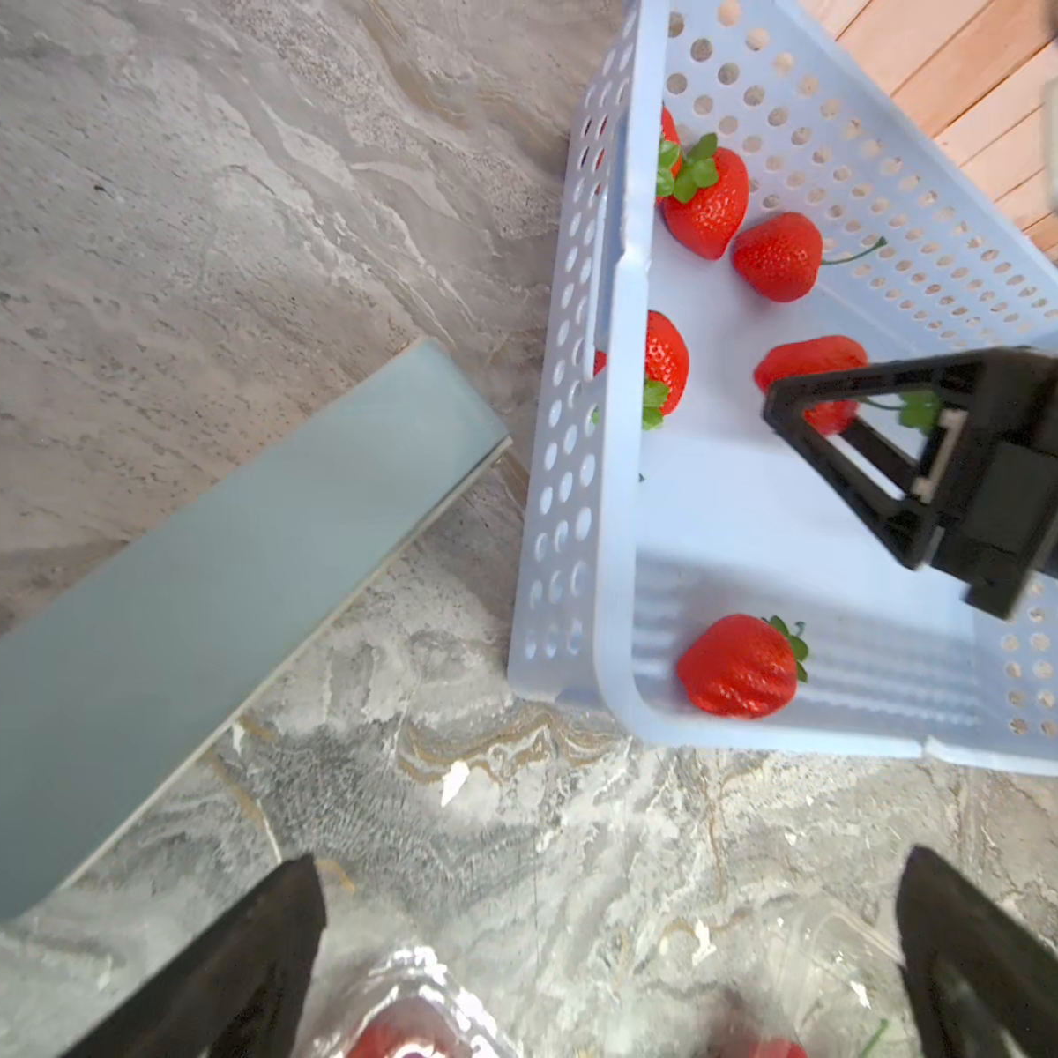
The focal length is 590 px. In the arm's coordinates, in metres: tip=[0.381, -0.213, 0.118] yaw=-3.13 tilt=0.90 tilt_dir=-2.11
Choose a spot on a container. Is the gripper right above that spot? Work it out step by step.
Container: pixel (689, 526)
Spot straight below the gripper: (419, 799)
Error right in the image ≈ 0.105 m
Error up in the image ≈ 0.095 m
Image right, in the arm's axes = (cos(yaw), sin(yaw)) = (cos(-3.13), sin(-3.13)) = (-1.000, -0.012)
Image up, in the arm's axes = (-sin(yaw), cos(yaw)) = (0.012, -1.000)
Move = error right · image right + error up · image up = 0.105 · (-1.000, -0.012) + 0.095 · (0.012, -1.000) = (-0.104, -0.096) m
New position = tip + move = (0.381, -0.213) + (-0.104, -0.096) = (0.277, -0.309) m
Length of the move = √((-0.104)² + (-0.096)²) = 0.142 m
Lined up (within 0.02 m)? 0.142 ≥ 0.02, so no
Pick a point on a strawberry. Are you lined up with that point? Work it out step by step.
Strawberry: pixel (741, 674)
Spot straight below the gripper: (419, 799)
Error right in the image ≈ 0.103 m
Error up in the image ≈ 0.036 m
Image right, in the arm's axes = (cos(yaw), sin(yaw)) = (cos(-3.13), sin(-3.13)) = (-1.000, -0.012)
Image up, in the arm's axes = (-sin(yaw), cos(yaw)) = (0.012, -1.000)
Move = error right · image right + error up · image up = 0.103 · (-1.000, -0.012) + 0.036 · (0.012, -1.000) = (-0.103, -0.037) m
New position = tip + move = (0.381, -0.213) + (-0.103, -0.037) = (0.278, -0.250) m
Length of the move = √((-0.103)² + (-0.037)²) = 0.109 m
Lined up (within 0.02 m)? 0.109 ≥ 0.02, so no
